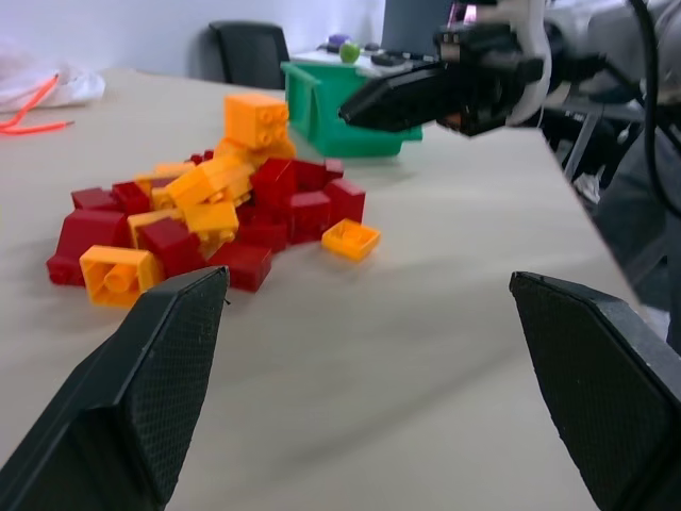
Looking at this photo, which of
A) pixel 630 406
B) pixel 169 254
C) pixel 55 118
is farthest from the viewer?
pixel 55 118

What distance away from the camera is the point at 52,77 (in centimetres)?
59.1

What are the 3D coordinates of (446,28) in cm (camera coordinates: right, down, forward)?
(6.6, -14.0, 25.1)

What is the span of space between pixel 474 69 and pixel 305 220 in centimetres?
15.2

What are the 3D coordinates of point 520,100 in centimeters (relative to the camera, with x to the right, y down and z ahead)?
(10.9, -9.4, 24.8)

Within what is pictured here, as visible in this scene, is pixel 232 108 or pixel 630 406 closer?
pixel 630 406

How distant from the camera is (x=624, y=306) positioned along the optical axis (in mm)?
73

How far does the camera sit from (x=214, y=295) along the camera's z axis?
9.3cm

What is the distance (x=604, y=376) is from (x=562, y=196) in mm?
470

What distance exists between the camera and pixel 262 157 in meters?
0.332

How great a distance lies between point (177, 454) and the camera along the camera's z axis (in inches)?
2.79

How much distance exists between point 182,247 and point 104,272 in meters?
0.046

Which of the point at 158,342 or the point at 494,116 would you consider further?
the point at 494,116

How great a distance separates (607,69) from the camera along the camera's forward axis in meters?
0.263

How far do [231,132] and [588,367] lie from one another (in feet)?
1.000

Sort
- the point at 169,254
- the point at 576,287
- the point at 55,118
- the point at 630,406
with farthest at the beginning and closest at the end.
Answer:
1. the point at 55,118
2. the point at 169,254
3. the point at 576,287
4. the point at 630,406

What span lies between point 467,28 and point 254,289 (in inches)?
7.95

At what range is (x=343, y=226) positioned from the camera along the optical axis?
0.325 metres

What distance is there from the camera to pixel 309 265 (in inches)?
12.01

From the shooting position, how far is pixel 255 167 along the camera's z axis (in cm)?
32.5

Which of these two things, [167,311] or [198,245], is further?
[198,245]

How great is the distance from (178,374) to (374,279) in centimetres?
23.5

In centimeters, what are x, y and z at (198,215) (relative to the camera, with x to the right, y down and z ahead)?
(-9.1, -2.7, 27.2)
